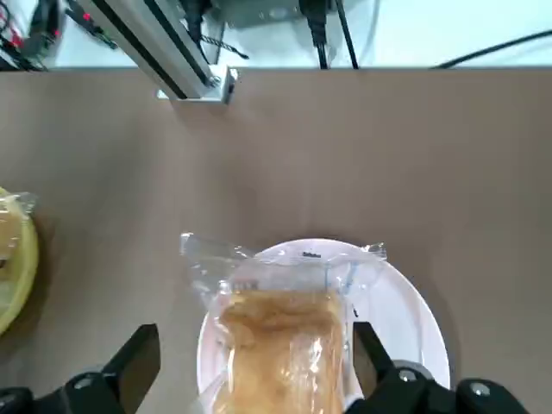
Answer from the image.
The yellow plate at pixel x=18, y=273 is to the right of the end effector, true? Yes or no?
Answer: no
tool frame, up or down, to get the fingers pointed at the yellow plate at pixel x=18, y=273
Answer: down
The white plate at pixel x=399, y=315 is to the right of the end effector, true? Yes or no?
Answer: yes
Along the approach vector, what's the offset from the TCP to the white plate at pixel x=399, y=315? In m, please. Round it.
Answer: approximately 0.09 m
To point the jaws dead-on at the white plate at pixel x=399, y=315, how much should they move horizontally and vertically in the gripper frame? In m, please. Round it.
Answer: right: 0.10 m, then down: 0.04 m
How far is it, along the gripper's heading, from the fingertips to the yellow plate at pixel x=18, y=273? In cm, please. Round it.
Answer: approximately 17 cm
